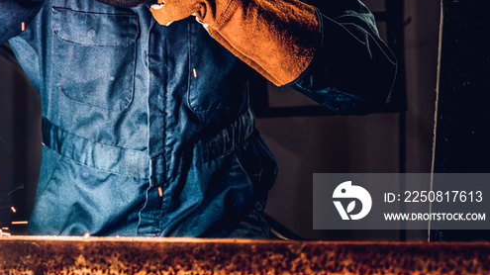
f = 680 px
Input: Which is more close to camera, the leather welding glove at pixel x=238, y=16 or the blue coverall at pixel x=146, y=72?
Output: the leather welding glove
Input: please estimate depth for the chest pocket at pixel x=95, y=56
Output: 100.4 cm
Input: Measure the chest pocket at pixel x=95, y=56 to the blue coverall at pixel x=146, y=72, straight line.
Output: 7.9 cm
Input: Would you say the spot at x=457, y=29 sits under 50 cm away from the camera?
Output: no
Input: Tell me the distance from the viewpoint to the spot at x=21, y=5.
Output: 99.6 cm
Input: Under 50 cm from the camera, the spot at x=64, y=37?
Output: no
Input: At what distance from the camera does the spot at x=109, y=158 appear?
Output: 97.2 cm
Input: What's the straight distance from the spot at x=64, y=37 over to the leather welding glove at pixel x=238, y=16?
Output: 28.2 cm
